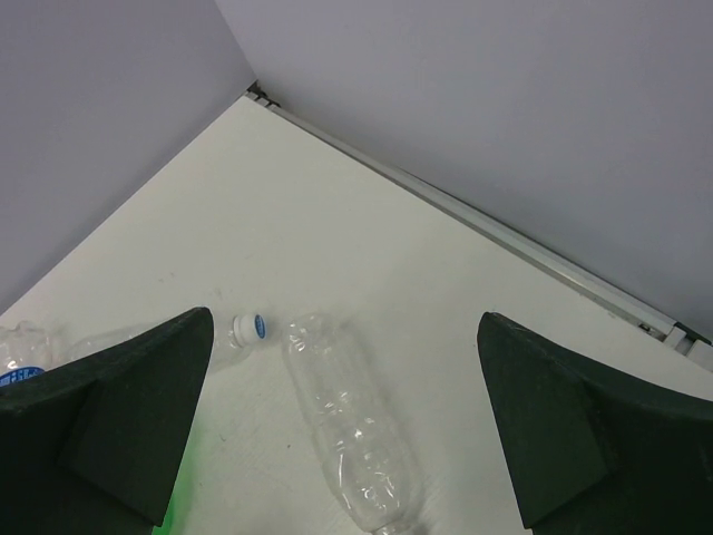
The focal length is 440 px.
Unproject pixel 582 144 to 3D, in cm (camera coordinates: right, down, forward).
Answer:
(17.4, -9.3, 33.2)

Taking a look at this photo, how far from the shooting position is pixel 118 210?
24.70 inches

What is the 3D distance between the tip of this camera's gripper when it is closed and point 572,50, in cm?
24.8

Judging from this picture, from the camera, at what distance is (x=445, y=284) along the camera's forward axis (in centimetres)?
43.7

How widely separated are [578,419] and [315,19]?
47.3 cm

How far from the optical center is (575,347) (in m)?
0.38

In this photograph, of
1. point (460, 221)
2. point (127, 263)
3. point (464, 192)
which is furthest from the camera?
point (127, 263)

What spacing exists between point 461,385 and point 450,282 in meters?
0.10

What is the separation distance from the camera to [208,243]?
550 mm

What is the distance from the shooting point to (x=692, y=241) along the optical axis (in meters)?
0.33

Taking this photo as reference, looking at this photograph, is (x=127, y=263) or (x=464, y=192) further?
(x=127, y=263)

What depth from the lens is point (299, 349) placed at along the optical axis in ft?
1.46

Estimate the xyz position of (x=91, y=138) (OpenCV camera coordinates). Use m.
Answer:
(-0.342, -0.166, 0.567)

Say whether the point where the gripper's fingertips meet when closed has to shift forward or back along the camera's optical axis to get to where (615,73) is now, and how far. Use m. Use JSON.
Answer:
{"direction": "forward", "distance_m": 0.120}

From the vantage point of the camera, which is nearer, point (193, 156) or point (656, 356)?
point (656, 356)

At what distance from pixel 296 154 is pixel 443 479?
421mm

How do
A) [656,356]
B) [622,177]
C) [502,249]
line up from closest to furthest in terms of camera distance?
[622,177] → [656,356] → [502,249]

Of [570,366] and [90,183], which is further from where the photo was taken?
[90,183]

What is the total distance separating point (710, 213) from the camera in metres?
0.30

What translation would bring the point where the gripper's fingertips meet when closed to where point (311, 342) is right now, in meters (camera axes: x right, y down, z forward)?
(-0.040, 0.059, 0.295)

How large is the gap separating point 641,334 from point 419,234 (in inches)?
8.74

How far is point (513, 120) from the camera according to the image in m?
0.36

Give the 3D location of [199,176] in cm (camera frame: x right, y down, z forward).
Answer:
(-21.6, -12.5, 61.4)

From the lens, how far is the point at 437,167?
0.51 m

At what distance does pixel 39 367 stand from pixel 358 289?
38.2 cm

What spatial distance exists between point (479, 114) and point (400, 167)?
190mm

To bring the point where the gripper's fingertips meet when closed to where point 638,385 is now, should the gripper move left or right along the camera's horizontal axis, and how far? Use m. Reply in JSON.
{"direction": "right", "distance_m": 0.059}
